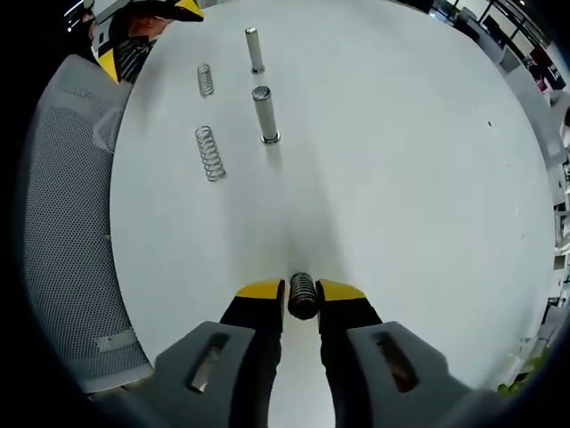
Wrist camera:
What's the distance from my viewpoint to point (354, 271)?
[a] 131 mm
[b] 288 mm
[a]

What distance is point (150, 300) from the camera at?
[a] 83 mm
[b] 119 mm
[b]

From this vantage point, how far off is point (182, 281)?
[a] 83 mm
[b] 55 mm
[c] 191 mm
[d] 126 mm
[d]

